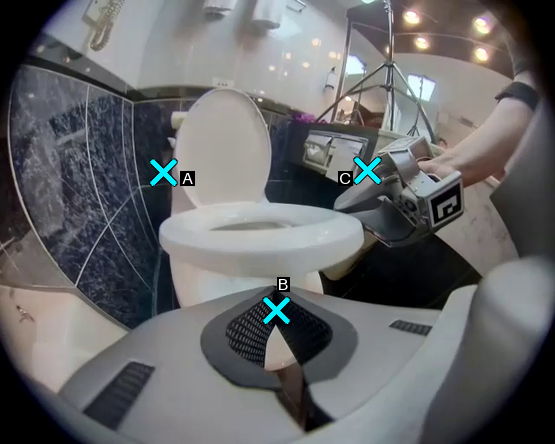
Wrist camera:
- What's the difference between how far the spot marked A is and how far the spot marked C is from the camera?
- ~4.8in.
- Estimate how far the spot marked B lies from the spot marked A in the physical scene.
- ~30.0in.
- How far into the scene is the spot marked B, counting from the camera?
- ~3.9in.
